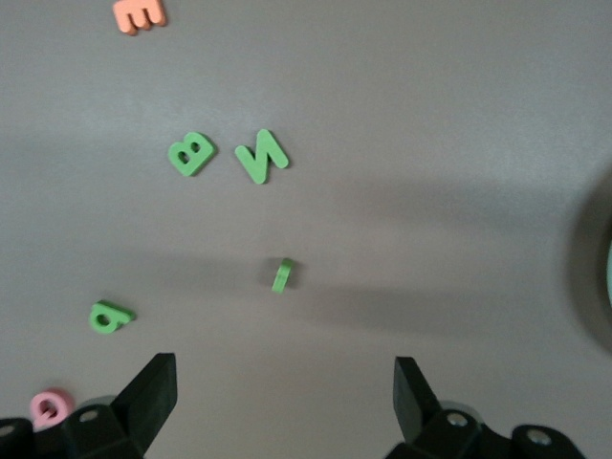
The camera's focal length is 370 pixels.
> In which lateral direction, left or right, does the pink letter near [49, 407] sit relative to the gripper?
I'm going with left.
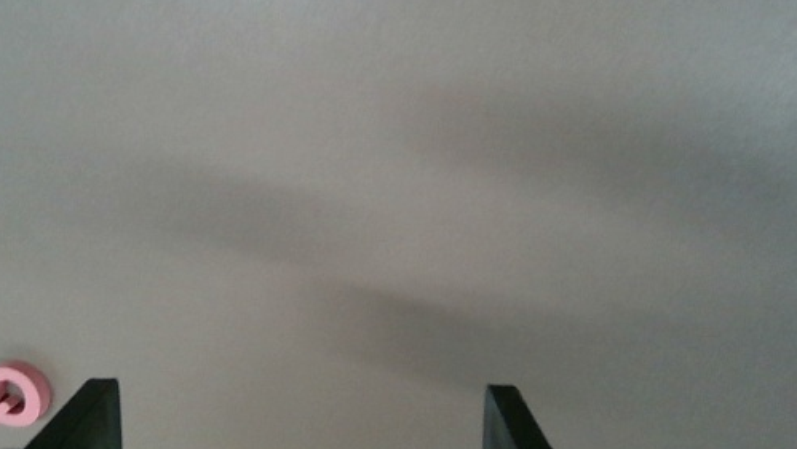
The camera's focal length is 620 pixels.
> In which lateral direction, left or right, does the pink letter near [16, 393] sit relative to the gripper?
I'm going with left.
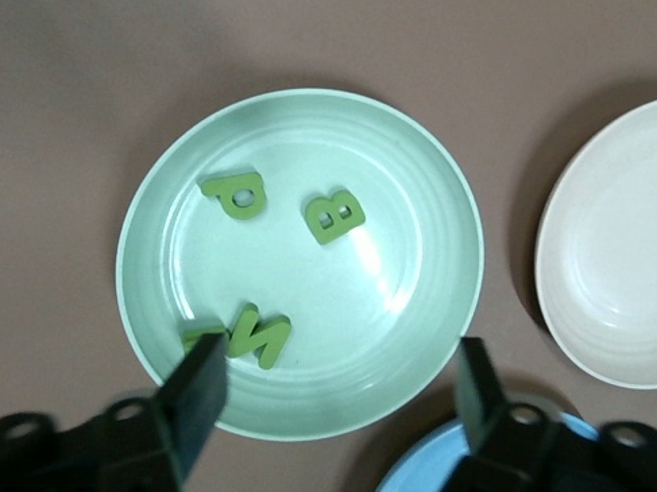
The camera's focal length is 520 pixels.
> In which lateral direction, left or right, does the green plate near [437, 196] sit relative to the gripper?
I'm going with right.
